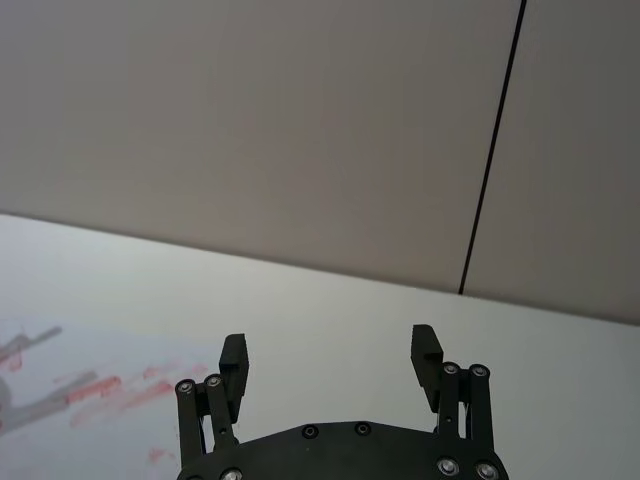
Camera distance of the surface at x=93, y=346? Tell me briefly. Depth: 14.9 in.
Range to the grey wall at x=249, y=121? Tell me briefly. Depth: 18.9 in.
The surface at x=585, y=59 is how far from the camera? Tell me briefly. 14.6 in, roughly.
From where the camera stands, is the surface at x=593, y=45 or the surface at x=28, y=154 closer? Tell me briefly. The surface at x=593, y=45.
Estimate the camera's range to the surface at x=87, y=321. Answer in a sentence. It's about 16.0 in away.
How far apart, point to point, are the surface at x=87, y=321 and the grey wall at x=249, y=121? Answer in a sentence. That's roughly 11.3 in.
